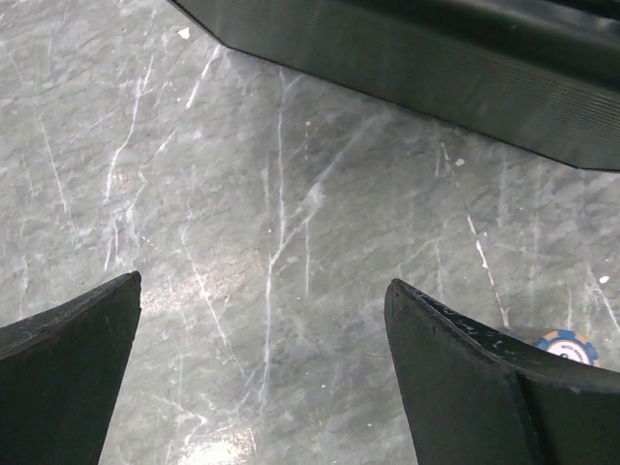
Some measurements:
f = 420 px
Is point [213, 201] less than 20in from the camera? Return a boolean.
true

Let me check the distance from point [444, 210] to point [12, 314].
roughly 14.0in

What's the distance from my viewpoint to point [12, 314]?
roughly 12.3in

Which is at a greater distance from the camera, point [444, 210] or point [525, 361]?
point [444, 210]

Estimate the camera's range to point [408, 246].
roughly 13.3in

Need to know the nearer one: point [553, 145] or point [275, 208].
point [553, 145]

